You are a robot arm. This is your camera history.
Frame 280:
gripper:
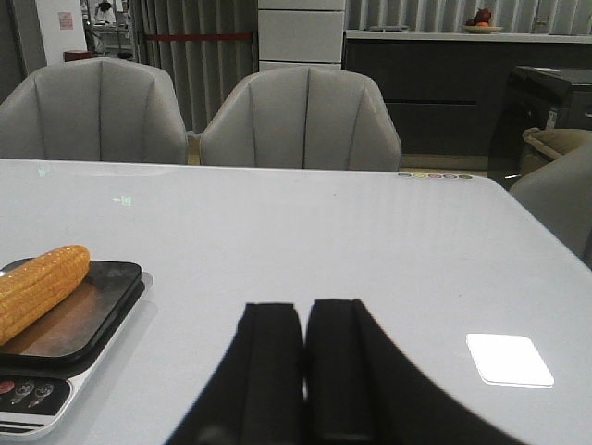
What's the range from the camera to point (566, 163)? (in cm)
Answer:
Depth: 73.8 cm.
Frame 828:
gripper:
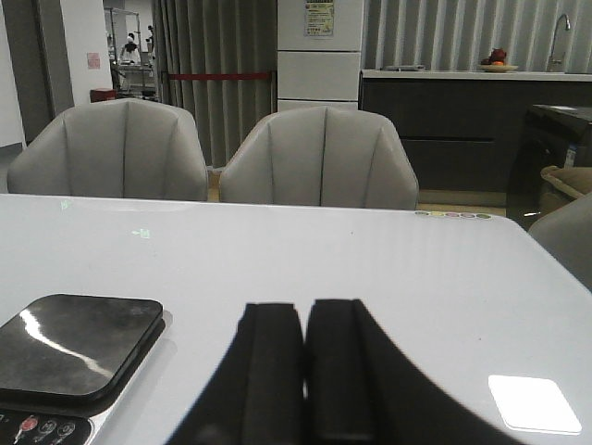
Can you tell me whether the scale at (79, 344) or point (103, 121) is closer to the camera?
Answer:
That would be the scale at (79, 344).
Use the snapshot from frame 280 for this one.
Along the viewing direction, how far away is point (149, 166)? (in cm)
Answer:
Estimated at 88.4 cm.
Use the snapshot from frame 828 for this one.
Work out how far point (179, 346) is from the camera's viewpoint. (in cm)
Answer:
That's 45.7 cm.
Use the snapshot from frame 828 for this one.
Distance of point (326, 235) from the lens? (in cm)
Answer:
About 75.1 cm.
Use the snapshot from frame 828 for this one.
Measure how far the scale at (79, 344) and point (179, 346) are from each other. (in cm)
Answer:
Just about 9.5 cm.
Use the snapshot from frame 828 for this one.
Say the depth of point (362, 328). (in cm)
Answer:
It's about 10.9 cm away.
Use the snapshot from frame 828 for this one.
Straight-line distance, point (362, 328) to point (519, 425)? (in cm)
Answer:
Somewhere around 33.9 cm.
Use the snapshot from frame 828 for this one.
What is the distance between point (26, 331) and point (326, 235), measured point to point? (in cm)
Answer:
roughly 45.4 cm
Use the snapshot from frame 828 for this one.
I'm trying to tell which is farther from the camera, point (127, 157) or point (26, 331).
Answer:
Point (127, 157) is farther.
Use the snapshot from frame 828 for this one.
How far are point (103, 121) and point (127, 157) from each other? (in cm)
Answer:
Around 11.0 cm, point to point.
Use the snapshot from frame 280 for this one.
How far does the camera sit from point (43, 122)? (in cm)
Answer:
Point (43, 122) sits about 114.2 cm away.
